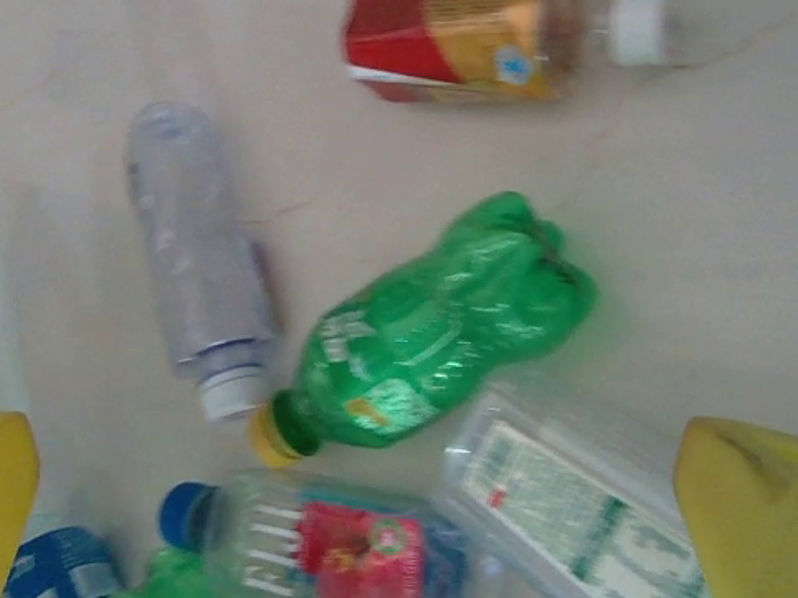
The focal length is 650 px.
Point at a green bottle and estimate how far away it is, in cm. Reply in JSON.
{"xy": [440, 324], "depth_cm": 23.3}
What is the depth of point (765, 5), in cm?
24.7
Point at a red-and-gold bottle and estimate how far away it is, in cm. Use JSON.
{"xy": [458, 27], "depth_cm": 25.7}
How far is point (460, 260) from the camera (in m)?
0.236
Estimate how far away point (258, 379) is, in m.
0.314
